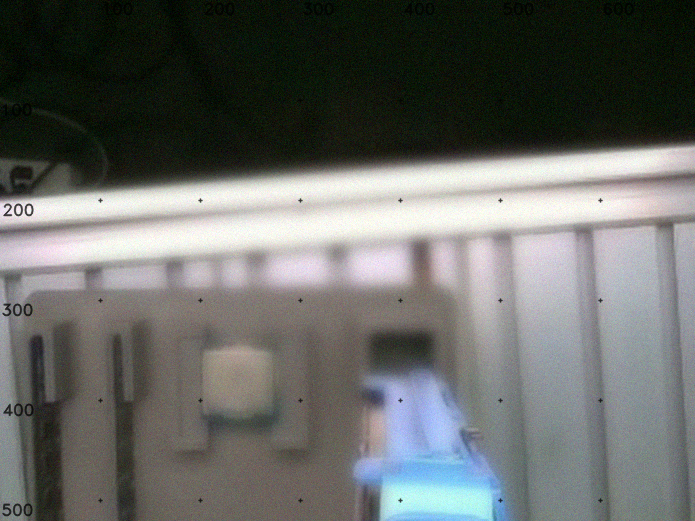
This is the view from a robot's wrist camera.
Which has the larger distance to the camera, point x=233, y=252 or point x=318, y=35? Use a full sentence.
Comparing point x=233, y=252 with point x=318, y=35, the object at greater depth is point x=318, y=35.

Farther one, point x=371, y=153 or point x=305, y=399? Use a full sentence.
Depth comparison of point x=371, y=153 and point x=305, y=399: the farther is point x=371, y=153.

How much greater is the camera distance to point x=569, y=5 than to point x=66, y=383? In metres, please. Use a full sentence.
The depth gap between point x=66, y=383 and the farther point x=569, y=5 is 0.85 meters.

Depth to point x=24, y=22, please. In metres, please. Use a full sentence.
Looking through the camera, point x=24, y=22 is about 1.26 meters away.

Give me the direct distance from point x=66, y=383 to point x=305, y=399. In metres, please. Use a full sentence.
Point x=66, y=383 and point x=305, y=399 are 0.11 meters apart.

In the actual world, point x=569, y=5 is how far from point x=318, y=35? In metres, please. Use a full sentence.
Going straight from point x=569, y=5 to point x=318, y=35 covers 0.38 meters.

